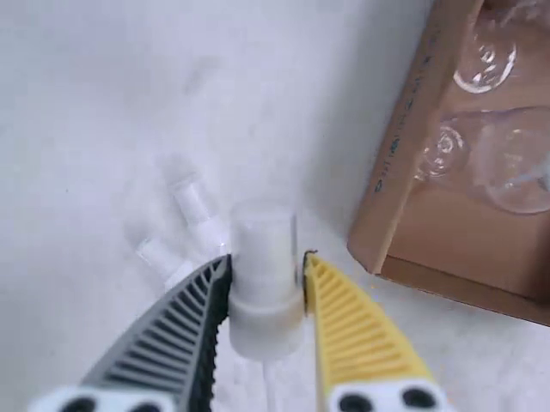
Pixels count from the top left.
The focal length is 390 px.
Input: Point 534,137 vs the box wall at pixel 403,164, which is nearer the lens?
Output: The box wall at pixel 403,164.
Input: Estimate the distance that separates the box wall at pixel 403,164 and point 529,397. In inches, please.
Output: 7.9 in.
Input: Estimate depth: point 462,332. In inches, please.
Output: 9.8 in.
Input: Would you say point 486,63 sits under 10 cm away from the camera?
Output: No.
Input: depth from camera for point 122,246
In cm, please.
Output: 22.7 cm.
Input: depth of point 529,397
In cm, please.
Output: 26.0 cm.
